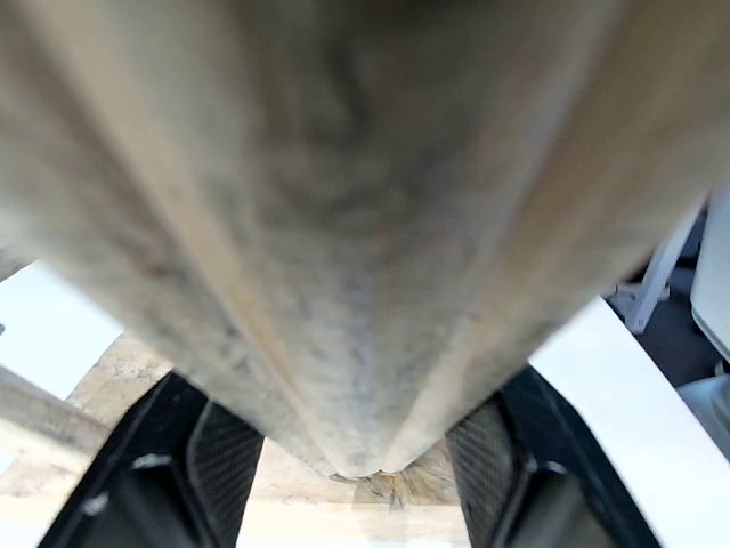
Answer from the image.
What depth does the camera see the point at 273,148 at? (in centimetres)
That's 3.7cm.
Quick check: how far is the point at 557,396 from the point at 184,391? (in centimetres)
Somewhere around 6.8cm.
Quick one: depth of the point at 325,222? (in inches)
1.6in from the camera.
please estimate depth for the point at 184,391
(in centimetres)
Roughly 6.3cm.
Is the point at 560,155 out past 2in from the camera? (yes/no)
No.
